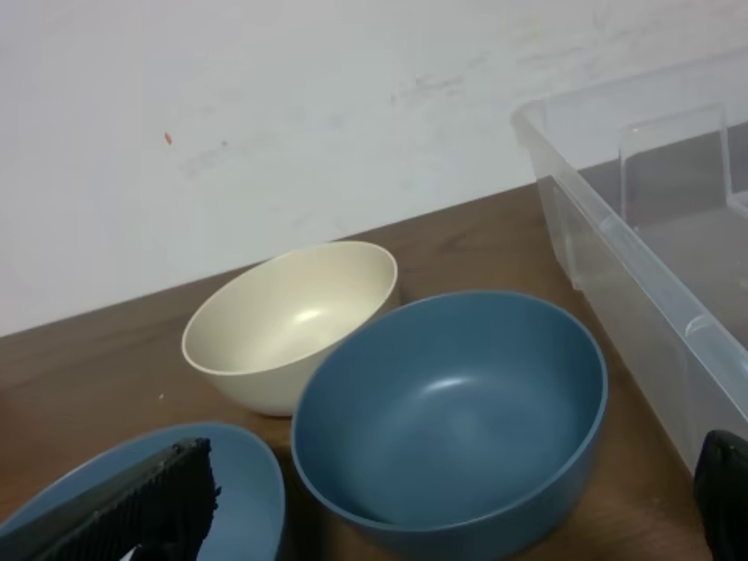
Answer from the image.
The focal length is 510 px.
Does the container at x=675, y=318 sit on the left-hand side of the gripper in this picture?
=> no
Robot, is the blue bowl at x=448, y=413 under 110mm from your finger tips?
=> no
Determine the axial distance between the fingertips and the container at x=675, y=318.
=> 0.078m
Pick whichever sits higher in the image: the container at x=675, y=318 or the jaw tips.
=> the container at x=675, y=318
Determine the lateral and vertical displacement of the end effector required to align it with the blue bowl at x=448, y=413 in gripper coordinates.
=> right 0.002m and down 0.153m
